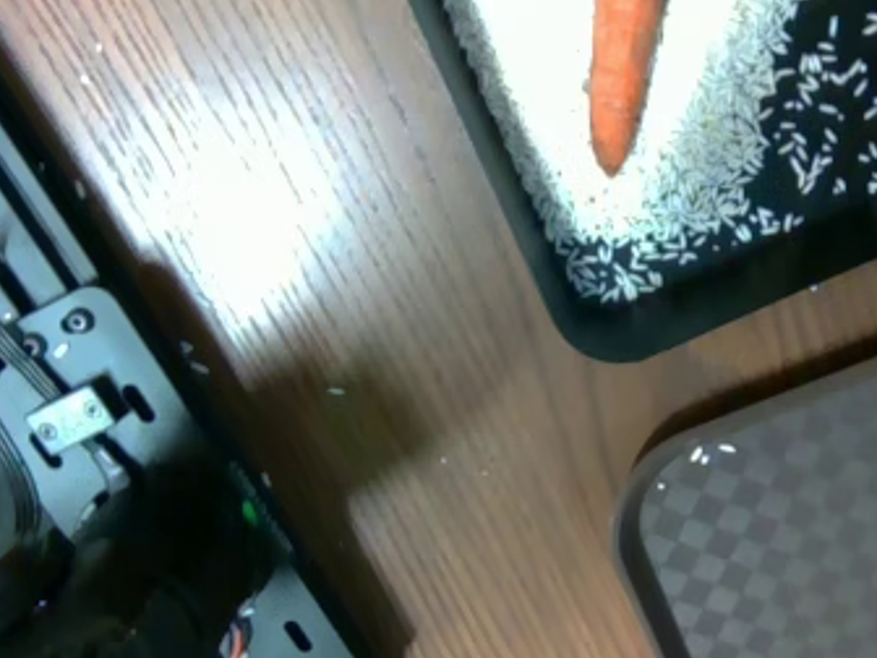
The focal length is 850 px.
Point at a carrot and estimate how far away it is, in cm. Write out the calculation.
Pixel: (625, 6)
Edges: (593, 29), (658, 33)
Apparent size = √((658 - 593)² + (33 - 29)²) = 65 px
Actual size ≈ 2.2 cm
Depth = focal length · actual size / apparent size = 850 · 2.2 / 65 = 28.8 cm
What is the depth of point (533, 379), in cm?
33.9
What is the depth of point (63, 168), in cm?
30.4
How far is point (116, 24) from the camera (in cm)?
29.1
